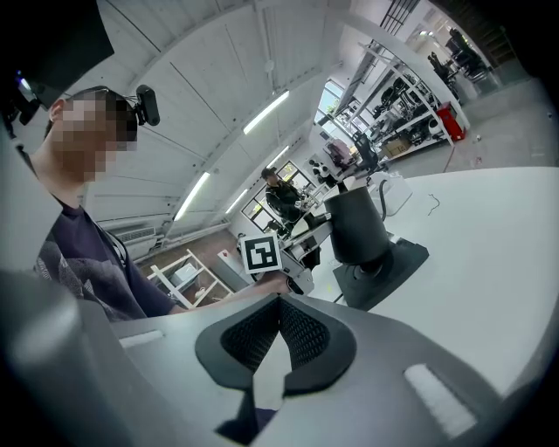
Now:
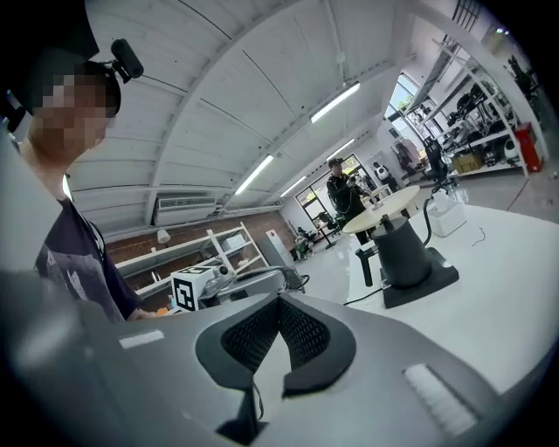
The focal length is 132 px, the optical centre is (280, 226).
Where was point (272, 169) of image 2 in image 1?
[210, 187]
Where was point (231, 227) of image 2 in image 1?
[178, 257]
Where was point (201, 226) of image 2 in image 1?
[144, 263]
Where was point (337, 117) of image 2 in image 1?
[270, 127]
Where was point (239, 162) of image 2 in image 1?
[174, 184]
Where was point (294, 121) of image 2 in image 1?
[227, 135]
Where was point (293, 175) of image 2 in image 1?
[235, 190]
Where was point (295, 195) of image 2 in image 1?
[241, 210]
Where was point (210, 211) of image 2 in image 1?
[152, 244]
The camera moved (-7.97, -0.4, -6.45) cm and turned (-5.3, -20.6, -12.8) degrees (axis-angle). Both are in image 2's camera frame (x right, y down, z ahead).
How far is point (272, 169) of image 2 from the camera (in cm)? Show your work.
Same point in image 1: (210, 187)
Lens distortion: too large to triangulate
Estimated depth ≈ 360.0 cm
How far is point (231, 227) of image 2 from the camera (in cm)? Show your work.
Same point in image 1: (178, 257)
Lens distortion: too large to triangulate
Estimated depth ≈ 387.0 cm
